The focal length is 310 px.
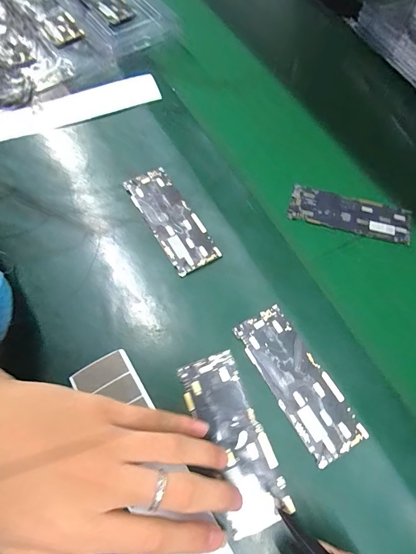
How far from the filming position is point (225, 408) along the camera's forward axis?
225 millimetres

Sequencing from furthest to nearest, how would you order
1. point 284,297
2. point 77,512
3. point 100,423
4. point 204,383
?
point 284,297 → point 204,383 → point 100,423 → point 77,512

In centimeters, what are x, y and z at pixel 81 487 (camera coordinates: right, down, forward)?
(-6.4, 10.8, 15.1)

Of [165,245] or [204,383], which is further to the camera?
[165,245]

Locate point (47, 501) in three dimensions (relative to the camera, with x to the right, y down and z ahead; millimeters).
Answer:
(-79, 111, 146)

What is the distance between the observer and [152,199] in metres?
0.337

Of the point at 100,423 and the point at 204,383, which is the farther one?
the point at 204,383

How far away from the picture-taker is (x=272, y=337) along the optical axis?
0.820 feet

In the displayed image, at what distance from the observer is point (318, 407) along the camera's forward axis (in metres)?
0.217

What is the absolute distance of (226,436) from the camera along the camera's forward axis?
0.702 feet

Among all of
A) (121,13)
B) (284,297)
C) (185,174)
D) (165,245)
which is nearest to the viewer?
(284,297)

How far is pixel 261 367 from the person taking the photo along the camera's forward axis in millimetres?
239

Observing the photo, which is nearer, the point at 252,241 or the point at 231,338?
the point at 231,338

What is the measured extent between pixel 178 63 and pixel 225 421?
1.503 ft

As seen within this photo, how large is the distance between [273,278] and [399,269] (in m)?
0.126

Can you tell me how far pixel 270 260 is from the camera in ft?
0.965

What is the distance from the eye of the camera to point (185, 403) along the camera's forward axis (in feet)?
0.753

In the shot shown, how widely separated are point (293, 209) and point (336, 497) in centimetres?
26.1

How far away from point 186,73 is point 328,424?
0.459m

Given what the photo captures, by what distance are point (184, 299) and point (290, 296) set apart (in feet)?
0.305

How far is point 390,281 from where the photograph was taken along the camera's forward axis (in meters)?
0.286

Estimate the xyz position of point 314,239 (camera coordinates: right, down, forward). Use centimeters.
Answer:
(10.7, -3.5, 31.1)

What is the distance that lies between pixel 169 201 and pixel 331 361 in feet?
0.718
